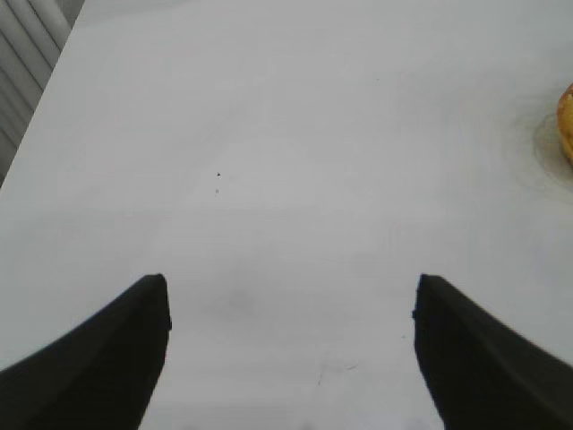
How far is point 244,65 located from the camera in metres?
0.531

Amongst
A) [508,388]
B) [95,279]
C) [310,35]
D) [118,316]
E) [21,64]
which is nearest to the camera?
[508,388]

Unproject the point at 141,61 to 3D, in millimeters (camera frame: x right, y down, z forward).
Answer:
(-175, -164, 538)

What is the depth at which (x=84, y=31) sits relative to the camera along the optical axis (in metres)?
0.571

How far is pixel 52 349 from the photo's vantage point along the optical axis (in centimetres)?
8.5

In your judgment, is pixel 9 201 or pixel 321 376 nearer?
pixel 321 376

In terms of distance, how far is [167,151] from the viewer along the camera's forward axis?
460 mm

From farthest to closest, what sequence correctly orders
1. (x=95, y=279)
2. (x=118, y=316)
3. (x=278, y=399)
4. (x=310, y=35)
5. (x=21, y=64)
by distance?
1. (x=21, y=64)
2. (x=310, y=35)
3. (x=95, y=279)
4. (x=278, y=399)
5. (x=118, y=316)

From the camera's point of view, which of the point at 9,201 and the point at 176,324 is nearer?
the point at 176,324

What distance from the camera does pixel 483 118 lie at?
479 mm

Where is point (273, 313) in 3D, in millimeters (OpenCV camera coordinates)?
(-15, 87, 365)

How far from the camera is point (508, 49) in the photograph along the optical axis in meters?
0.541

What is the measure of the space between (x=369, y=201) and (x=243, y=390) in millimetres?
194

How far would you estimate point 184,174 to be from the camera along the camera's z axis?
443 mm

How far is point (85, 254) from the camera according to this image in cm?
39.6

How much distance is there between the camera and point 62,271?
387 millimetres

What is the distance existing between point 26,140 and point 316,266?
1.062 ft

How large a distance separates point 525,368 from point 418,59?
505 millimetres

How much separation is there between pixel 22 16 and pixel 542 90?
0.695m

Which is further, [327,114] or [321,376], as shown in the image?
[327,114]

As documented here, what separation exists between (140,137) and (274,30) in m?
0.219

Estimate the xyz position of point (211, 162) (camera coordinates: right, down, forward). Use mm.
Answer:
(-79, -40, 452)

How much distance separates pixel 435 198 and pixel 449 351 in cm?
34.0
